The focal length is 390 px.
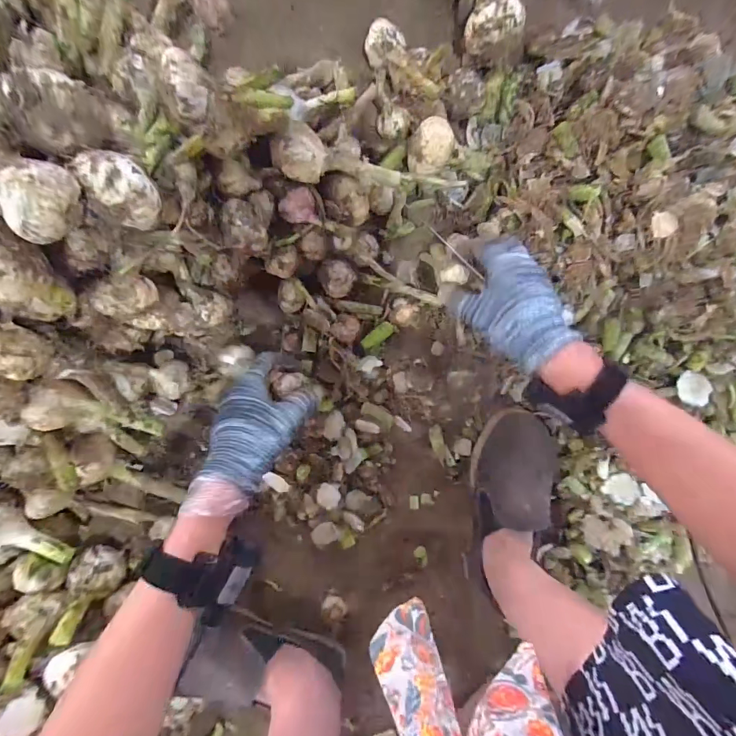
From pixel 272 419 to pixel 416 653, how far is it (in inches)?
8.17

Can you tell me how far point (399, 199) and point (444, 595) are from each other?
508mm

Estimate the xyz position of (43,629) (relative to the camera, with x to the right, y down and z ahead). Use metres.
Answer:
(-0.337, 0.272, 0.416)

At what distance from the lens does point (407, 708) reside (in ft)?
0.813

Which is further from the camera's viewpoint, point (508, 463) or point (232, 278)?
point (508, 463)

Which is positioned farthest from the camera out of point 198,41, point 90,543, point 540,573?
point 90,543

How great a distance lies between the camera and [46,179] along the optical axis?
0.249m

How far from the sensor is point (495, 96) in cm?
42.4

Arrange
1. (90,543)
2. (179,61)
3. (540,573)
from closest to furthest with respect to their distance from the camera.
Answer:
(179,61)
(540,573)
(90,543)

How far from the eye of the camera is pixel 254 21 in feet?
1.387

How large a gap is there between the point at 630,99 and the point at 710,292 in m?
0.220

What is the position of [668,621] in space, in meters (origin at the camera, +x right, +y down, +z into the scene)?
(0.156, 0.131, 0.200)

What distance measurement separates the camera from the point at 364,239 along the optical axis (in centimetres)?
42.4

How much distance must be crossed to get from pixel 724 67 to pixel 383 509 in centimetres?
61.5

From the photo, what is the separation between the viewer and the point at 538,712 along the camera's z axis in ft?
0.783

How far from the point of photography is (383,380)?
0.465 meters

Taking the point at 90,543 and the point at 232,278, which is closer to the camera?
the point at 232,278

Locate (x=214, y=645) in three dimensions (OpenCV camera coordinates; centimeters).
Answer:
(-19.9, 36.0, 51.5)

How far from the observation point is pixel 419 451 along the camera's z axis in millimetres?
488

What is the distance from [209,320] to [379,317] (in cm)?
18.6

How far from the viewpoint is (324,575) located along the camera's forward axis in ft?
1.700

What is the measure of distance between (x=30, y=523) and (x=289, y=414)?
33.0 centimetres

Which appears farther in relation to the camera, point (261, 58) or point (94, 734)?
point (261, 58)
